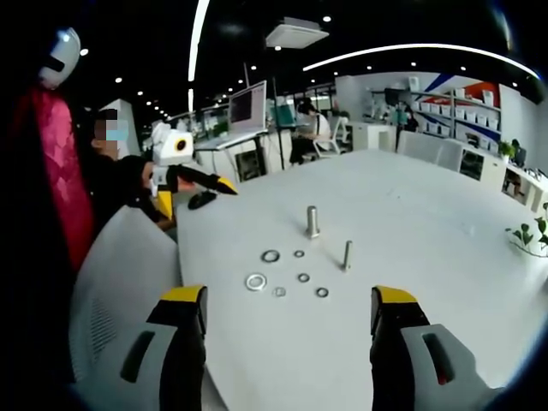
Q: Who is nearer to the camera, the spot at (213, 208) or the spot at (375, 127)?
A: the spot at (213, 208)
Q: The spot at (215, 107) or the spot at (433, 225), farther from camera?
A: the spot at (215, 107)
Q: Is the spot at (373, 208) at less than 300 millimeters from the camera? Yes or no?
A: no
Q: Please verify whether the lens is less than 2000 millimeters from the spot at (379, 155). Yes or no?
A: yes
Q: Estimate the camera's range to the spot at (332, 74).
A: 3810 millimeters
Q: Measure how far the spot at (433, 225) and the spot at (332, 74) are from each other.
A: 5197 millimeters
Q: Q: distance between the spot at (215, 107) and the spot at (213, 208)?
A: 4477 millimeters
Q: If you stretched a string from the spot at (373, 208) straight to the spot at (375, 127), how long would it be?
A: 3107 millimeters
